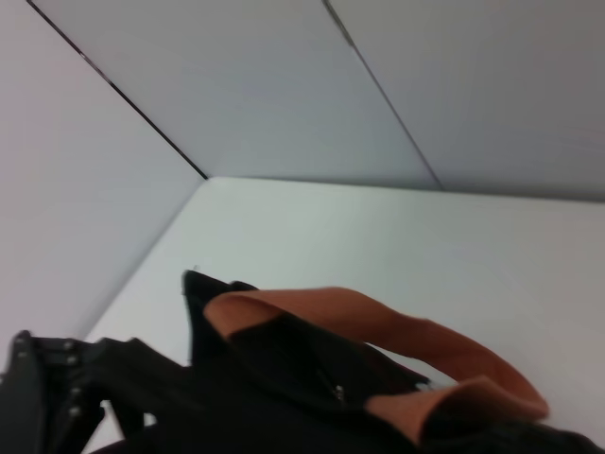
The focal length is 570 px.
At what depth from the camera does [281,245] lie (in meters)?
0.631

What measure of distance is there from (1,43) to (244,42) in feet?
1.054

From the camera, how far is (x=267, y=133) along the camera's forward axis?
0.643 meters

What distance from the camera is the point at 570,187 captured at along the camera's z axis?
45.9 cm

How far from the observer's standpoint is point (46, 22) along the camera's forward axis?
681 mm

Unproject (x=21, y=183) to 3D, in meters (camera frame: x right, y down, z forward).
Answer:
(-0.341, -0.053, 0.685)

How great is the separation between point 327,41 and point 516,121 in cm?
15.8

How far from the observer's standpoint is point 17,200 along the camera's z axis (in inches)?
26.96

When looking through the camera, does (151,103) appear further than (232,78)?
Yes

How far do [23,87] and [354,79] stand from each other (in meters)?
0.419

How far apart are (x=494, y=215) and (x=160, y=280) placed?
42.9 cm

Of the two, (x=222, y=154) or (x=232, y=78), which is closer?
(x=232, y=78)

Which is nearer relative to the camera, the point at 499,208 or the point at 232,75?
the point at 499,208

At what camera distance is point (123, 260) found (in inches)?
30.95

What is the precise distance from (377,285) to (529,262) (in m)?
0.132

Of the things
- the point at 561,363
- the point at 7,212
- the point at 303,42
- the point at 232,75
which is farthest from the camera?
the point at 7,212

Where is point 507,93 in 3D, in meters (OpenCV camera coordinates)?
(0.140, -0.095, 0.406)

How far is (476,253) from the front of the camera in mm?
472

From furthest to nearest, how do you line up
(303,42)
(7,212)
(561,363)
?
1. (7,212)
2. (303,42)
3. (561,363)

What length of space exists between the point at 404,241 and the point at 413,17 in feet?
0.683

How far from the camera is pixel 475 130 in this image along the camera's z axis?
0.459 metres

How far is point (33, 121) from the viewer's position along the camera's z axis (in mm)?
686

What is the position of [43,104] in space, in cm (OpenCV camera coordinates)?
(-31.8, -14.8, 69.1)
